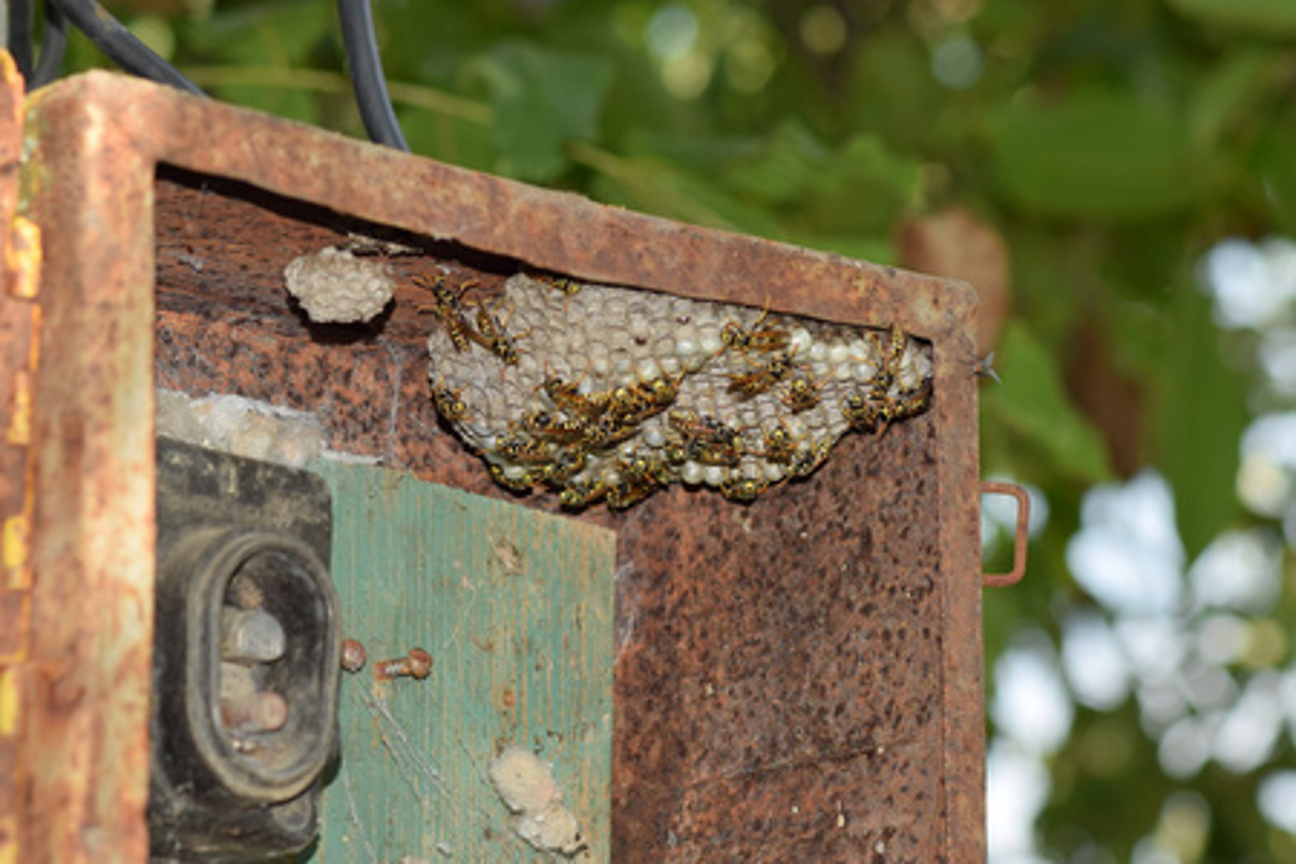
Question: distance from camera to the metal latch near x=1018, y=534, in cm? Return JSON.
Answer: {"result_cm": 56.1}

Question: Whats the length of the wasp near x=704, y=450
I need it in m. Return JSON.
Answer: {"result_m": 0.016}

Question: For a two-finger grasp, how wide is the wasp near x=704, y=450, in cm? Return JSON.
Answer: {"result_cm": 0.4}

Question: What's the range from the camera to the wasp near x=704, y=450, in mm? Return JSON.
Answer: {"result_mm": 561}

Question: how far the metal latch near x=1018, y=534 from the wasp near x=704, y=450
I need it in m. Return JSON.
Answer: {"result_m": 0.066}

